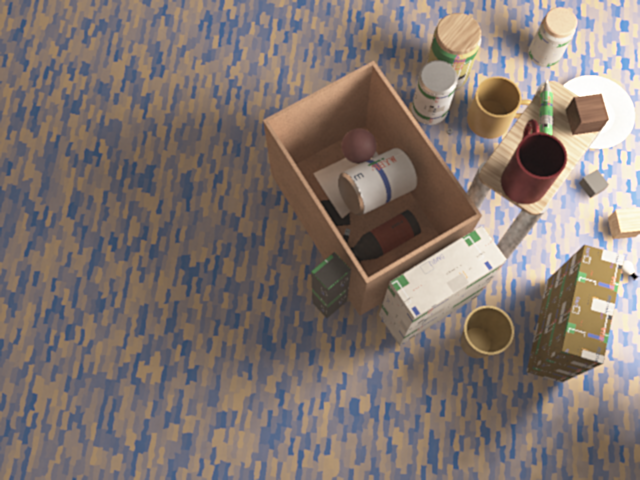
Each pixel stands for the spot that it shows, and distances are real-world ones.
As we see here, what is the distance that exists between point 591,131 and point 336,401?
1.905ft

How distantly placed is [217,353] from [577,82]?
817 mm

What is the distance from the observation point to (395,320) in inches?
49.03

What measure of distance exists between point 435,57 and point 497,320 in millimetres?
472

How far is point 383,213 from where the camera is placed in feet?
4.584

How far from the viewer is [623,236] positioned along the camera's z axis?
1.373m

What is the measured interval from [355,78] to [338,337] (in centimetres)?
42.7

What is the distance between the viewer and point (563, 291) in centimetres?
121.5

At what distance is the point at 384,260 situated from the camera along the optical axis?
1371 millimetres

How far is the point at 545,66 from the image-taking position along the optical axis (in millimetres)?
1479

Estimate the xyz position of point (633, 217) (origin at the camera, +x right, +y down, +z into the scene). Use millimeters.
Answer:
(535, -38, 1354)

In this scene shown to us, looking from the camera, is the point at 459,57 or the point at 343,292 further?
the point at 459,57

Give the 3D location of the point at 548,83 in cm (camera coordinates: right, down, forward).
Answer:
(34.2, -23.4, 118.8)

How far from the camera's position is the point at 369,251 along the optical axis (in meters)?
1.333

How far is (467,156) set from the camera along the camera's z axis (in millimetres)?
1433

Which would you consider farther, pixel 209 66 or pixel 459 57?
pixel 209 66
